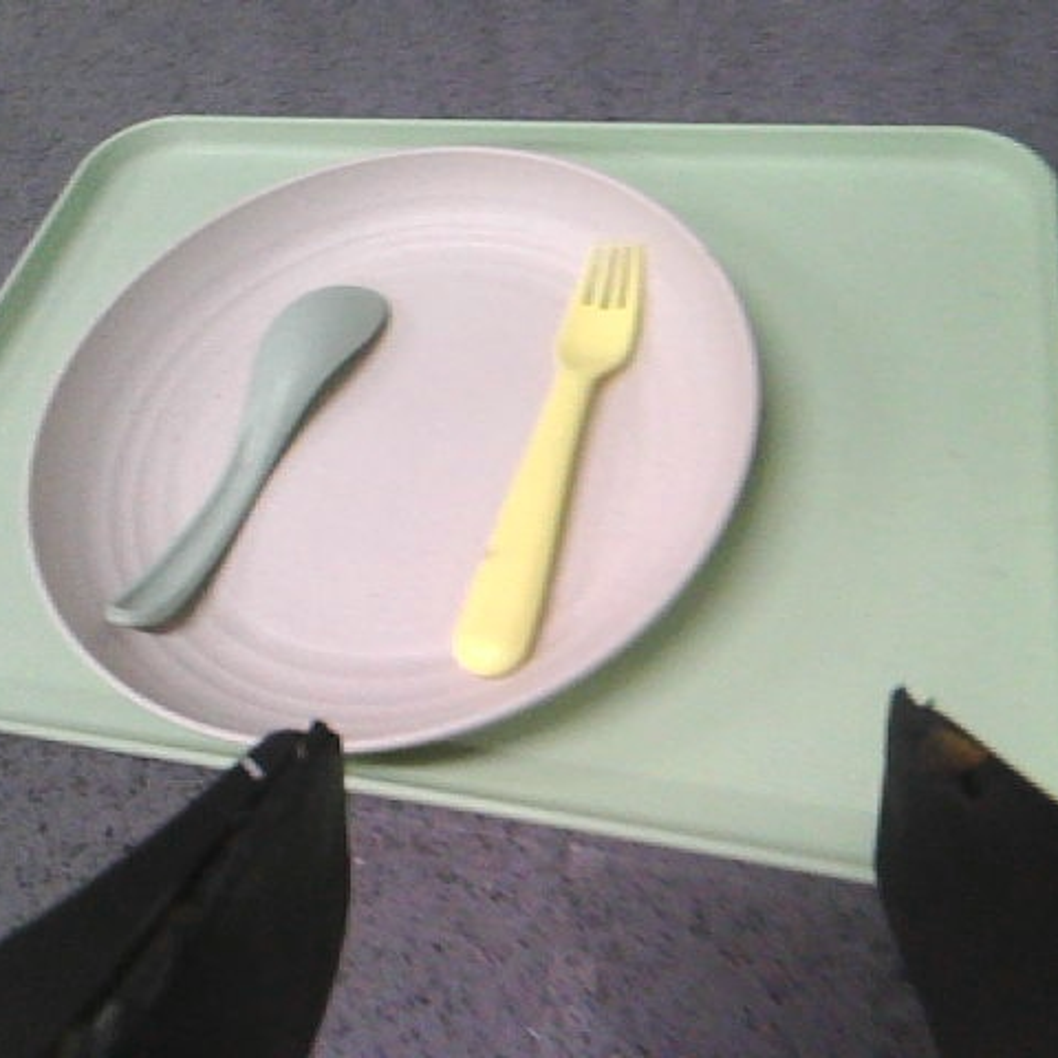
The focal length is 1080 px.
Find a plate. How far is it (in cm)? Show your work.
Position in the image: (329, 611)
Edges: (39, 583), (745, 319)
Apparent span = sqrt((745 - 39)^2 + (583 - 319)^2) = 754 px
Real span: about 21.9 cm
Distance = focal length * real span / apparent span = 1080 * 21.9 / 754 = 31.4 cm
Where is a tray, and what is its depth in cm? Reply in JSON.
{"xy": [902, 545], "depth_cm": 31.0}
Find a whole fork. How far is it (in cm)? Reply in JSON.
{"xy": [505, 605], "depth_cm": 30.8}
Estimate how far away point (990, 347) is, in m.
0.345
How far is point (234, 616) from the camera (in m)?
0.327
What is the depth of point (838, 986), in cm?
25.2
